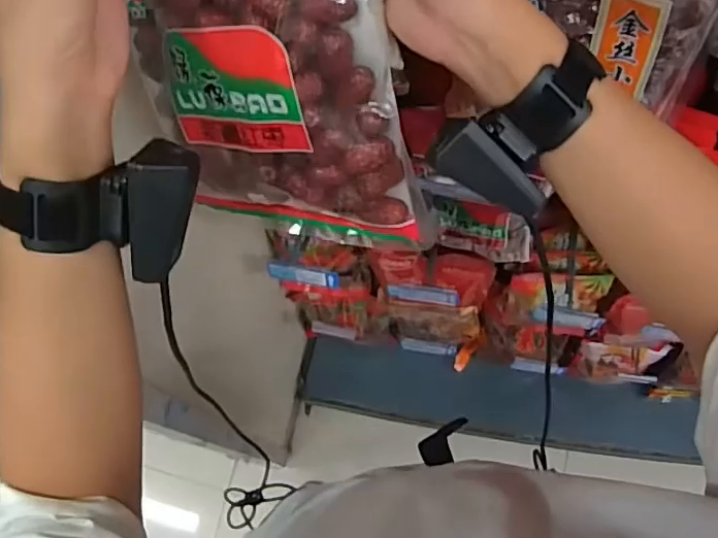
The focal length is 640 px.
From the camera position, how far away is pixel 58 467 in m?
0.31

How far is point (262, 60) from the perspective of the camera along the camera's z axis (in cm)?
34.1

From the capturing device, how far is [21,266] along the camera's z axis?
0.28 meters

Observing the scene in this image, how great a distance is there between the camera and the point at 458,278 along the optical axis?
964 millimetres

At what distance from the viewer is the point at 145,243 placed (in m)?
0.31

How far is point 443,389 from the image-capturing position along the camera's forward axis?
1458mm

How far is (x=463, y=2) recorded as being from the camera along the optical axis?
0.956ft

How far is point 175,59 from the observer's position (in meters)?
0.37

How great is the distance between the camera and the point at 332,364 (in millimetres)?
1460
